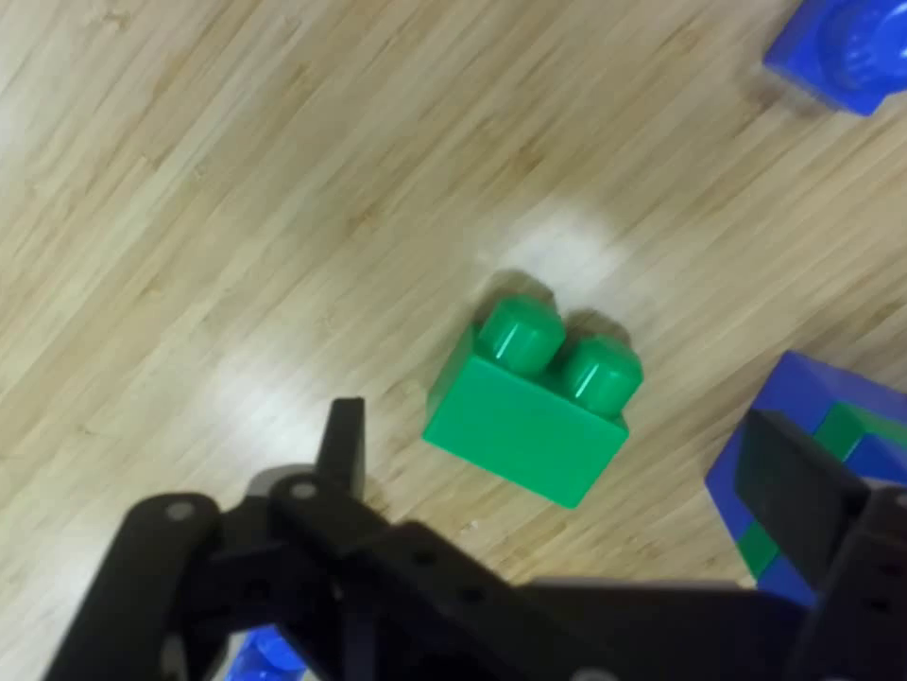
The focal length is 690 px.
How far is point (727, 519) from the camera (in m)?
0.264
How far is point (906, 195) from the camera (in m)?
0.237
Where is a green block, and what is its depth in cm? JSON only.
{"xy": [527, 400], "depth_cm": 23.4}
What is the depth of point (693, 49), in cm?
22.1
